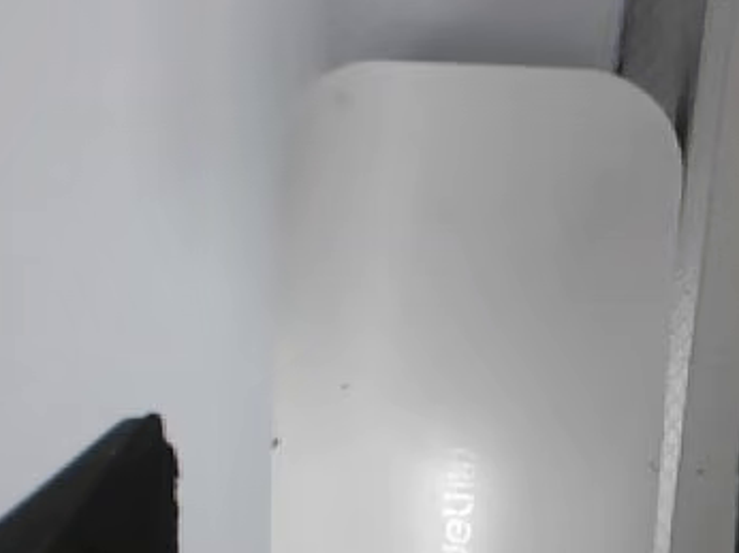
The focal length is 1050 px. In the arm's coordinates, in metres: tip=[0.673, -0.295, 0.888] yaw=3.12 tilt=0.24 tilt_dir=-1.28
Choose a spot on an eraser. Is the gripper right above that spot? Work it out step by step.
Eraser: at (468, 216)
Going straight down, the gripper lands at: (470, 346)
Error right in the picture ≈ 0.000 m
Error up in the picture ≈ 0.022 m
Picture right, in the arm's axes = (cos(yaw), sin(yaw)) = (cos(3.12), sin(3.12)) = (-1.000, 0.022)
Picture up, in the arm's axes = (-sin(yaw), cos(yaw)) = (-0.022, -1.000)
Move = error right * picture right + error up * picture up = 0.000 * (-1.000, 0.022) + 0.022 * (-0.022, -1.000) = (0.000, -0.022) m
Goal = tip + move = (0.673, -0.295) + (0.000, -0.022) = (0.673, -0.317) m
Distance to move = sqrt(0.000^2 + (-0.022)^2) = 0.022 m
Lined up (within 0.02 m)? 0.022 >= 0.02, so no
